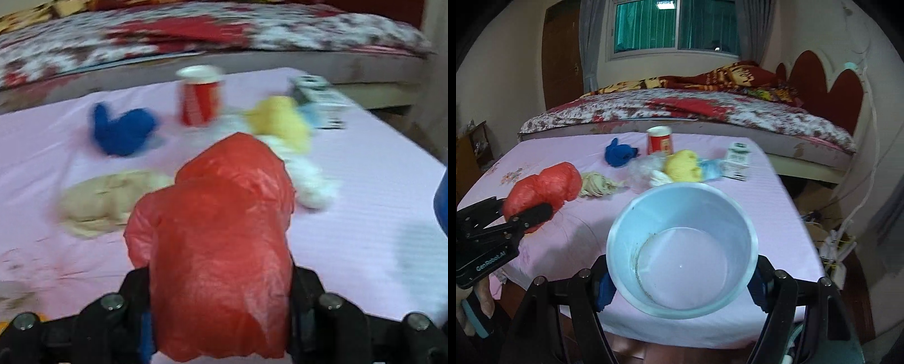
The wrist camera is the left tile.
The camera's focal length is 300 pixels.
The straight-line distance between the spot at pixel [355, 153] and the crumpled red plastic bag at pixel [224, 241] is 32.7 centimeters.
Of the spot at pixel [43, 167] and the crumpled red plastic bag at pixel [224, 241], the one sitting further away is the spot at pixel [43, 167].
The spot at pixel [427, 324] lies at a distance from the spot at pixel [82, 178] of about 33.4 centimeters.
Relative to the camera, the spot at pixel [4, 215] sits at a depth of 25.8 centimeters.
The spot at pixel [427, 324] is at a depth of 6.1 centimeters.
